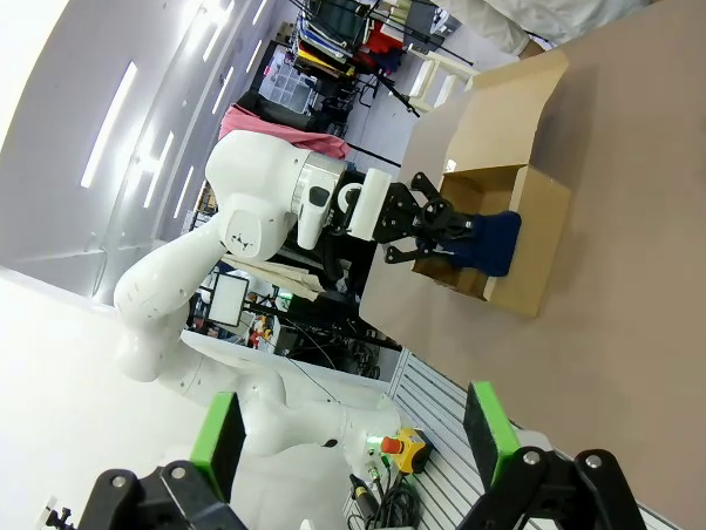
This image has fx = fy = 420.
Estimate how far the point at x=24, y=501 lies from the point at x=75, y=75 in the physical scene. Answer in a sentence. The distance of the point at x=75, y=75 from the point at x=24, y=501 is about 2.42 m.
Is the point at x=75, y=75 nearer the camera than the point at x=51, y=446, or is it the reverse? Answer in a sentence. In the comparison between the point at x=75, y=75 and the point at x=51, y=446, the closer to the camera is the point at x=51, y=446.
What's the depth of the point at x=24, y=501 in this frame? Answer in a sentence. The camera sees the point at x=24, y=501 at a depth of 1.26 m.
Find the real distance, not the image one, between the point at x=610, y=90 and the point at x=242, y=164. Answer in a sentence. Measured point to point, the point at x=610, y=90 and the point at x=242, y=164 are 0.51 m apart.
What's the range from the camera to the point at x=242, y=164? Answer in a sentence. Seen from the camera, the point at x=242, y=164 lies at a depth of 0.52 m.
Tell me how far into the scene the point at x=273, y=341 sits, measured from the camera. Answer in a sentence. The distance between the lens and the point at x=273, y=341 is 3.01 m.
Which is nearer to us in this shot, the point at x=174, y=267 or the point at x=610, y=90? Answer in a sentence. From the camera's viewpoint, the closer of the point at x=174, y=267 and the point at x=610, y=90 is the point at x=610, y=90.
